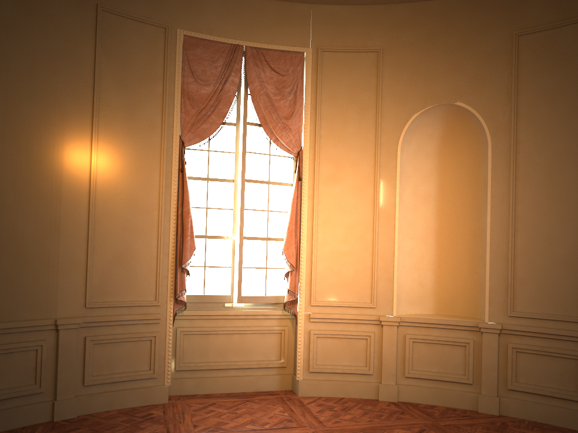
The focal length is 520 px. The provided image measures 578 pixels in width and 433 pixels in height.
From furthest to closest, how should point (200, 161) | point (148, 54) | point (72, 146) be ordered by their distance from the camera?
1. point (200, 161)
2. point (148, 54)
3. point (72, 146)

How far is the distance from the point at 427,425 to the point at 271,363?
1.85 m

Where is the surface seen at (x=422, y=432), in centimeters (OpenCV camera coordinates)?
(115, 187, 436)

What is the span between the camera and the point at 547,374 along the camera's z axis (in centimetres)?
471

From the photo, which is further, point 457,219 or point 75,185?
point 457,219

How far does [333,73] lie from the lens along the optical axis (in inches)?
227

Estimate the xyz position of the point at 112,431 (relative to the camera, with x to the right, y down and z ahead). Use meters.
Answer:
(-1.46, 1.78, 4.30)

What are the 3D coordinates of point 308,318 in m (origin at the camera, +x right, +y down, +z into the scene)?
(0.21, 1.10, 5.56)

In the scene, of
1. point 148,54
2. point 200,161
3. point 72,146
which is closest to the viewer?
point 72,146

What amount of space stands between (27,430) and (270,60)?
166 inches

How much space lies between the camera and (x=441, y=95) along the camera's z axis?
548cm

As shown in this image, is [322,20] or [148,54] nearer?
[148,54]

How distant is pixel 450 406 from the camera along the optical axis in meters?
5.14

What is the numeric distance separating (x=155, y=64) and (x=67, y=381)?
10.2 ft

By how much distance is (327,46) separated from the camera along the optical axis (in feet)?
19.0

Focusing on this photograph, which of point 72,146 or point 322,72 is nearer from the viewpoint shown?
point 72,146

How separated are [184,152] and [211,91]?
2.26 ft

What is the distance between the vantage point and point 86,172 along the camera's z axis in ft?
16.0

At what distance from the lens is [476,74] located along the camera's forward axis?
5.34 metres

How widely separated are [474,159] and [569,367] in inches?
91.4

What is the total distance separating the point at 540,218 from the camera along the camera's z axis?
4.88m

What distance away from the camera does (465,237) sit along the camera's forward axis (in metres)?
5.64

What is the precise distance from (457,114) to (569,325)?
7.97 ft
